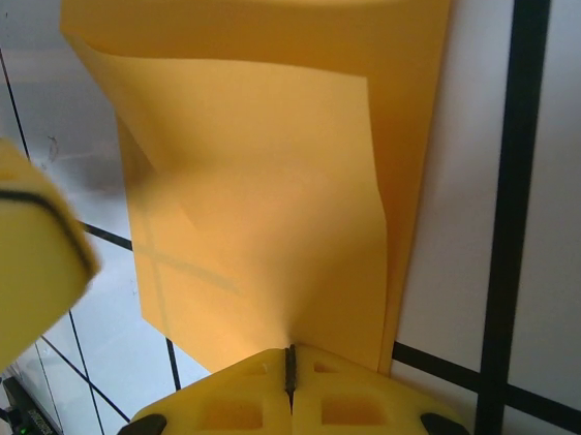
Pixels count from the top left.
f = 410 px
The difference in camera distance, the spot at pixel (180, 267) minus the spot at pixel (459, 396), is 5.0cm.
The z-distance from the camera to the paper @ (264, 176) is 7.9cm.
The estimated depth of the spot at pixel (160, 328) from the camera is 14.0cm.
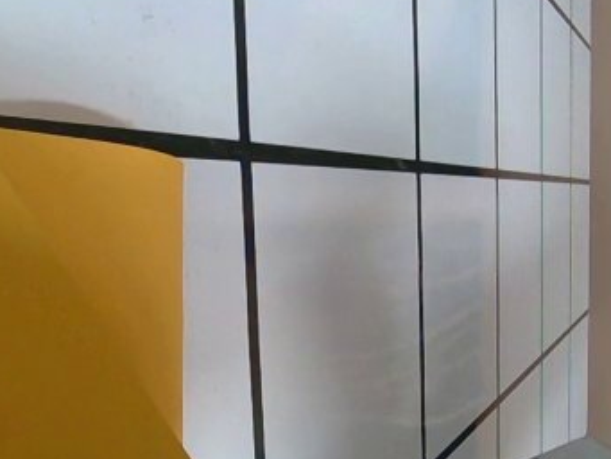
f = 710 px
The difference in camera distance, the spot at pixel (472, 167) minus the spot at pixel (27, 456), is 19.7cm.
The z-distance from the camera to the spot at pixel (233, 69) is 13.8cm.
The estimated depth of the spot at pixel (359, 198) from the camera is 18.8cm.
